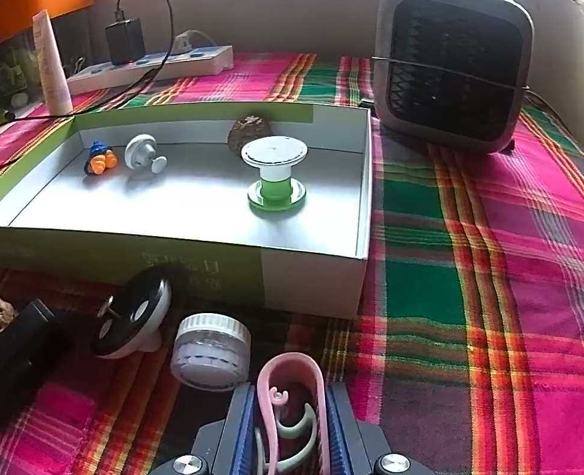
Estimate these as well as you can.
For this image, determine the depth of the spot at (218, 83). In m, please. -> around 0.393 meters
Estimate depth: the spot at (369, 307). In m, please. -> around 0.153 meters
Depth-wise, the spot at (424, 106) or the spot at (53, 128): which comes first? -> the spot at (424, 106)
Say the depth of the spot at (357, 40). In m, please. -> around 0.533 meters
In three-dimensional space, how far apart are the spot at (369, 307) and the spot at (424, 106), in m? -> around 0.176 meters
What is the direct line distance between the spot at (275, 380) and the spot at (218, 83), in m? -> around 0.367 meters
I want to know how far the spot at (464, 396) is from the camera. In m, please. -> around 0.120 meters
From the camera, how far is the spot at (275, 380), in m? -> around 0.114 meters
